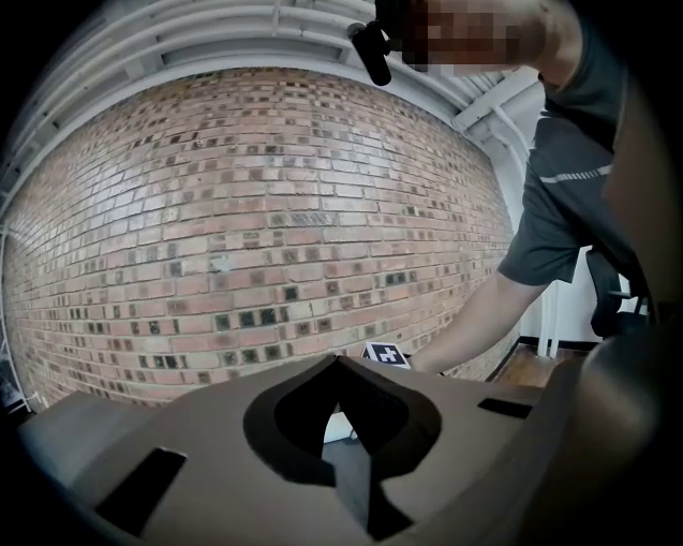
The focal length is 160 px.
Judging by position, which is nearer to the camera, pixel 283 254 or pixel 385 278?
pixel 283 254

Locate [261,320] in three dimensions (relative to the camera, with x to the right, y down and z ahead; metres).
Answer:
(-0.250, 0.148, 0.466)

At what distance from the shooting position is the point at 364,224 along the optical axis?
614 mm

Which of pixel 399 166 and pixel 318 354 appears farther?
pixel 399 166

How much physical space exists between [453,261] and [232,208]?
104.9cm

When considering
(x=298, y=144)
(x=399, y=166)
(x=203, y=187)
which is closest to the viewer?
(x=203, y=187)

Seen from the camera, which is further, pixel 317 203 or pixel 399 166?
pixel 399 166

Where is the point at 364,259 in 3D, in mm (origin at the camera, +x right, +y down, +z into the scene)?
(84, -52, 603)

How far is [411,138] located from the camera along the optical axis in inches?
31.06

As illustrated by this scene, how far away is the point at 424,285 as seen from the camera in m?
0.704

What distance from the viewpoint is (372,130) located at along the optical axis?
0.686m

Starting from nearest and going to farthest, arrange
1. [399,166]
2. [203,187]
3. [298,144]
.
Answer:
[203,187] < [298,144] < [399,166]

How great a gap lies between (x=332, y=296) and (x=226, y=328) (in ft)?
1.181

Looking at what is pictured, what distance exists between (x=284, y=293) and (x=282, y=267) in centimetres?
8.3

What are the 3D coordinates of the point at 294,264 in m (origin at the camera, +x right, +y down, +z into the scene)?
(-0.154, -0.028, 0.515)

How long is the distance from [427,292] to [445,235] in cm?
35.2

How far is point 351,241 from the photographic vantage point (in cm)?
59.0

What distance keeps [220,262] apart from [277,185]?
324mm

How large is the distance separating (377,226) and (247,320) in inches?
22.95

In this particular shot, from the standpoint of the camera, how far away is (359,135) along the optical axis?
65.1 centimetres

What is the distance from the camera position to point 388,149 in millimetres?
707

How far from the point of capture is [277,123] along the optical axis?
516 mm

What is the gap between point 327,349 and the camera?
532mm
